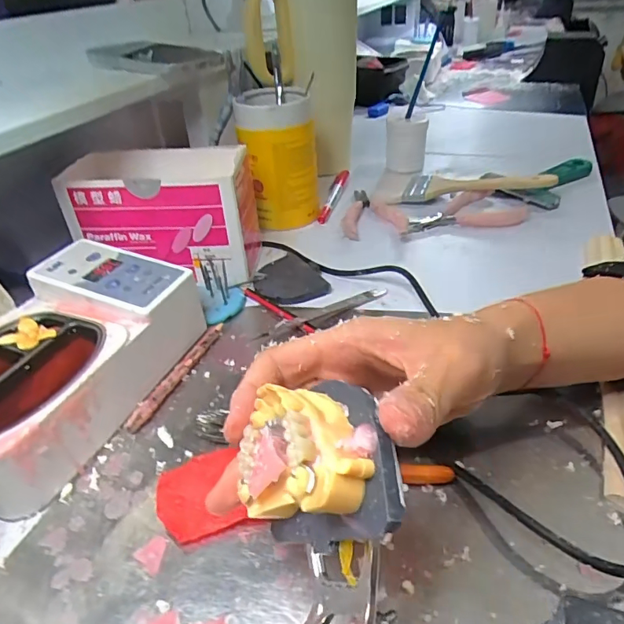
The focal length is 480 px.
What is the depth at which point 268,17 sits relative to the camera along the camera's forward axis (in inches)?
24.92

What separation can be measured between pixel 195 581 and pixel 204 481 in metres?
0.05

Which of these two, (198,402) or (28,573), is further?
(198,402)

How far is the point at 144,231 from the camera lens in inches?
16.62

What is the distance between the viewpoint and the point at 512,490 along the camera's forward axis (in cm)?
27.0

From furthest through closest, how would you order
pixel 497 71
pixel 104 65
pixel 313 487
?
pixel 497 71, pixel 104 65, pixel 313 487

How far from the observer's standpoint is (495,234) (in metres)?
0.50

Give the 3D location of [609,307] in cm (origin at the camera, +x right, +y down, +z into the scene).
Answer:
(17.2, -0.2, 27.9)

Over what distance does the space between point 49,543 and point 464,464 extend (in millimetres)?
234

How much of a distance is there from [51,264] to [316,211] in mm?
283

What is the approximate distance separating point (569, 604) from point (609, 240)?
43.3 cm

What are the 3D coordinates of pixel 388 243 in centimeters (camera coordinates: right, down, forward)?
(8.0, -7.2, 50.2)

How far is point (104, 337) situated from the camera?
317 mm

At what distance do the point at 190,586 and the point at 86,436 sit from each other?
11.4cm

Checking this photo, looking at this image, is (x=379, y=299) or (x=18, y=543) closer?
(x=18, y=543)

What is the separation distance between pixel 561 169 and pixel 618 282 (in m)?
0.36

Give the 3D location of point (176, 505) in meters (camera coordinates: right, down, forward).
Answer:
(-0.075, 0.107, 0.267)

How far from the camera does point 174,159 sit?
0.46 meters

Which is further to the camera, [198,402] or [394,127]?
[394,127]

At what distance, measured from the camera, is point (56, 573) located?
0.24 m

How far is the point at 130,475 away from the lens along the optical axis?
29.0 cm

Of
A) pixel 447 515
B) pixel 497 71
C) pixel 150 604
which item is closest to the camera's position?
pixel 150 604

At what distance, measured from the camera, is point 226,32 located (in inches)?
26.97
